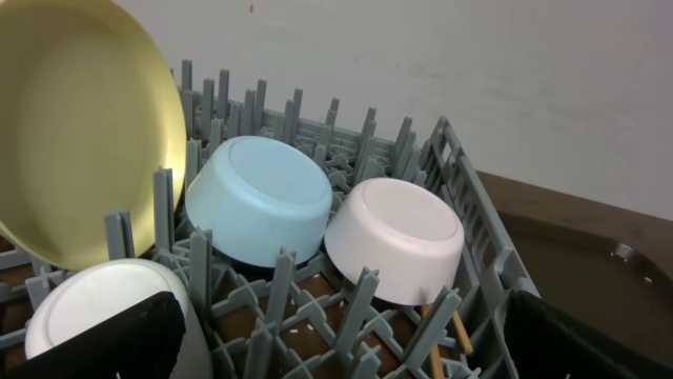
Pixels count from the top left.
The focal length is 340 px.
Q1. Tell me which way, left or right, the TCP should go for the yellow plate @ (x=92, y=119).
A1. Left.

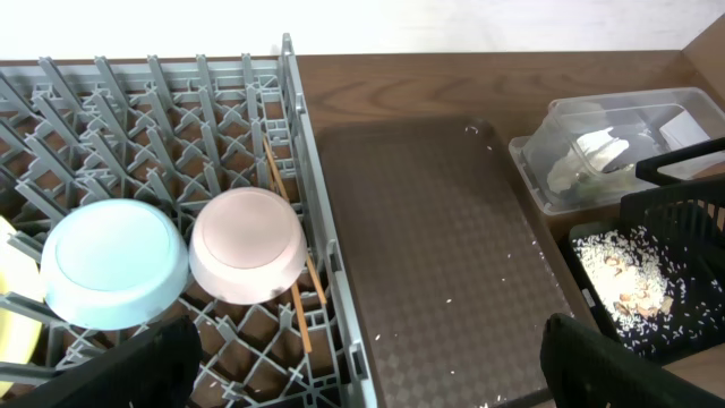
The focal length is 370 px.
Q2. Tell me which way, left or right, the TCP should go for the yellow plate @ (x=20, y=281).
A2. Left.

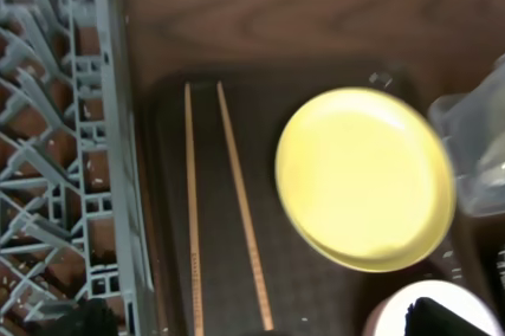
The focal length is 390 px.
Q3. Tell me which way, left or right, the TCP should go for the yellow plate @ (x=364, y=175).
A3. Right.

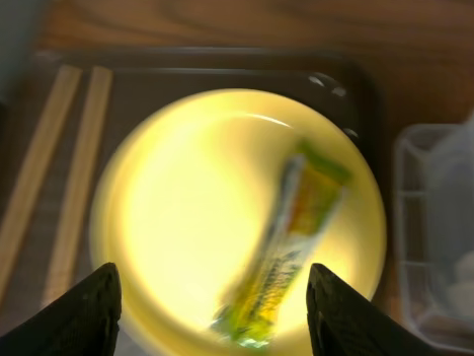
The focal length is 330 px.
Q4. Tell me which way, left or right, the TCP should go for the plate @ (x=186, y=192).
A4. Left.

